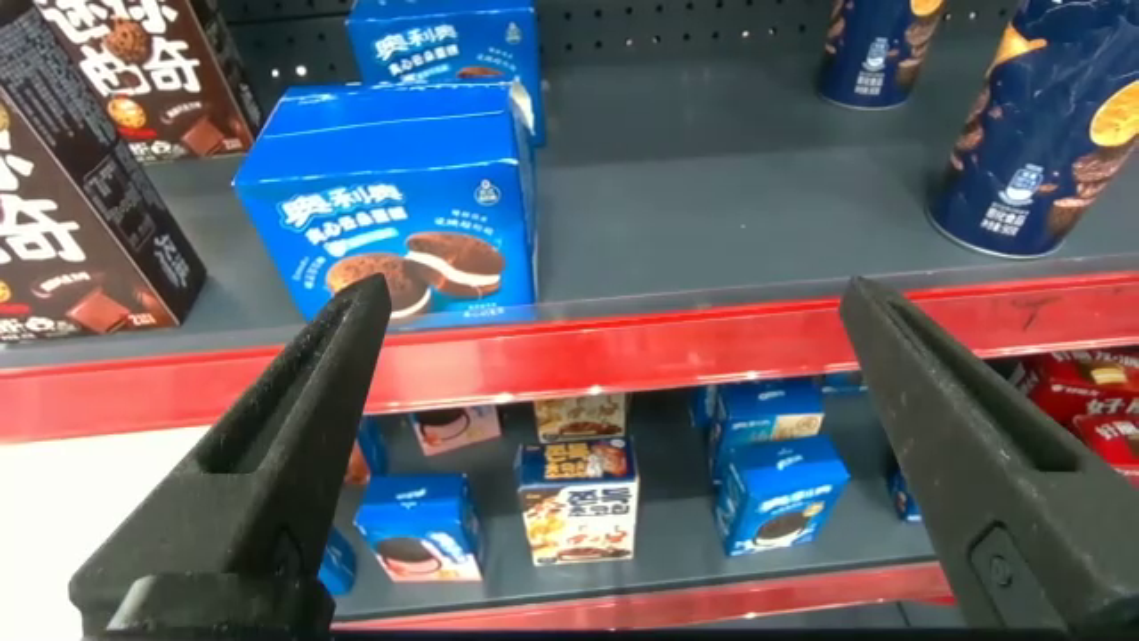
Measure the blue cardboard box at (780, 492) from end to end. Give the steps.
Real span ~ 13.4 cm
Endpoints: (715, 505), (846, 480)
Span in the image = sqrt((846 - 715)**2 + (505 - 480)**2) = 133 px
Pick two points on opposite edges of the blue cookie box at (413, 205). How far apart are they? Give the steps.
Real span ~ 11.3 cm
Endpoints: (246, 209), (531, 203)
Span in the image = sqrt((531 - 246)**2 + (209 - 203)**2) = 285 px
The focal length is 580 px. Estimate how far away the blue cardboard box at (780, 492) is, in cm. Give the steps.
Distance from the camera = focal length * real span / span in the image = 580 * 13.4 / 133 = 58.4 cm
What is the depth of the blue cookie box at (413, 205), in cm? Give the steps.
Distance from the camera = focal length * real span / span in the image = 580 * 11.3 / 285 = 23.0 cm
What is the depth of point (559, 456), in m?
0.526
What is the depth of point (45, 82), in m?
0.216
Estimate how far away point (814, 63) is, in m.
0.482
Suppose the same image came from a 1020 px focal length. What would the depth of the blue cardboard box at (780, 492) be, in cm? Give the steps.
Distance from the camera = focal length * real span / span in the image = 1020 * 13.4 / 133 = 102.8 cm
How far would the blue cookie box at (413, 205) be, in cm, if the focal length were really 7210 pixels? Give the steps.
Distance from the camera = focal length * real span / span in the image = 7210 * 11.3 / 285 = 285.9 cm
